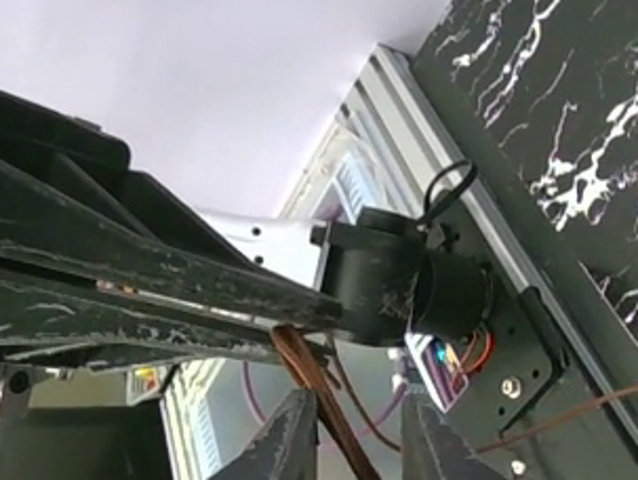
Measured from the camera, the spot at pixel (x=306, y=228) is 528 mm away.
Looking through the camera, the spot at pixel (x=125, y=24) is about 738 mm away.
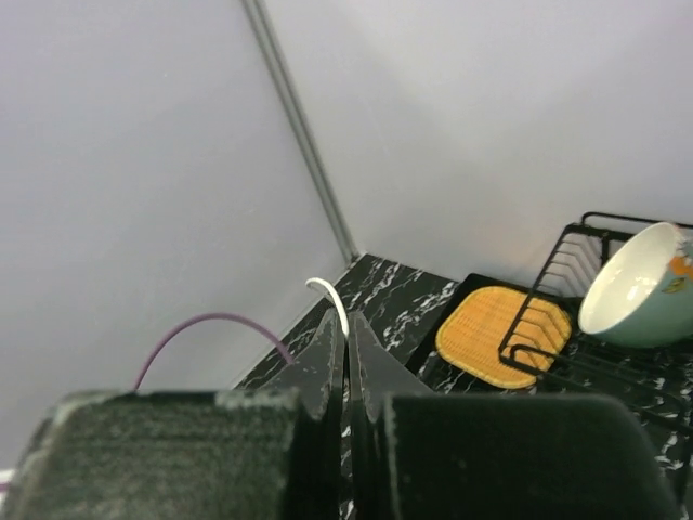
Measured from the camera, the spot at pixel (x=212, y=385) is 954 mm away.
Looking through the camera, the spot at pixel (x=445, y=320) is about 818 mm away.
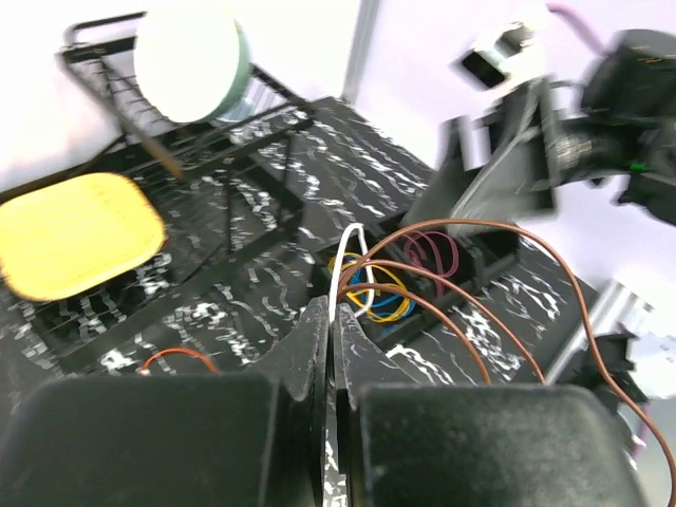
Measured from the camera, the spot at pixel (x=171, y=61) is 515 mm away.
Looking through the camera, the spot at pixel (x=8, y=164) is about 583 mm away.
